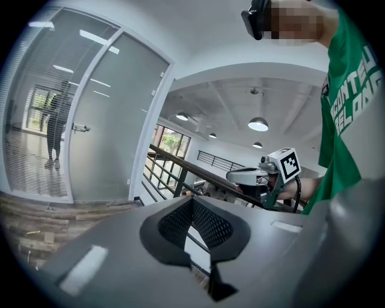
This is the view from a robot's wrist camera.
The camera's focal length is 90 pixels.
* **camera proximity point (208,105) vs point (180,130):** Point (208,105)
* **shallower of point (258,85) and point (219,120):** Point (258,85)
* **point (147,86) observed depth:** 104 cm
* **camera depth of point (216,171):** 666 cm
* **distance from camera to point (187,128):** 566 cm
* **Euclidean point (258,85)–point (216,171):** 582 cm
